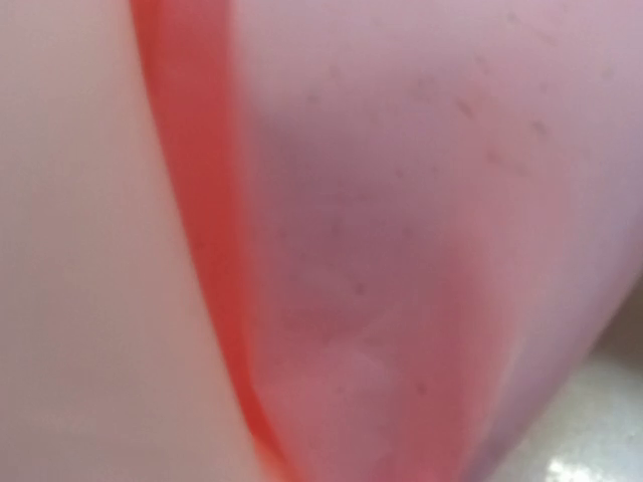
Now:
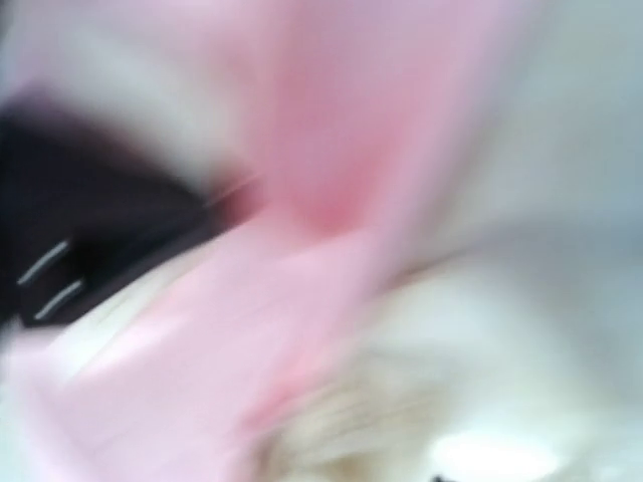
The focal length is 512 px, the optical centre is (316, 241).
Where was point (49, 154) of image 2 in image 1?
moved
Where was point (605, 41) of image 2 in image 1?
out of view
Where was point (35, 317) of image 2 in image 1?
moved
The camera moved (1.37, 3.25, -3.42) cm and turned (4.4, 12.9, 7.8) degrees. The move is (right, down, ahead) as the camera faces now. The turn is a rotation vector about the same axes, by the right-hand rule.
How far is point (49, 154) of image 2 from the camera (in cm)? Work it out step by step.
Match in image 1: it moved, so can't triangulate
Depth by eye ≈ 14.2 cm
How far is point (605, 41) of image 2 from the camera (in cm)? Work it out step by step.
Match in image 1: out of view, so can't triangulate
Depth by eye ≈ 13.1 cm
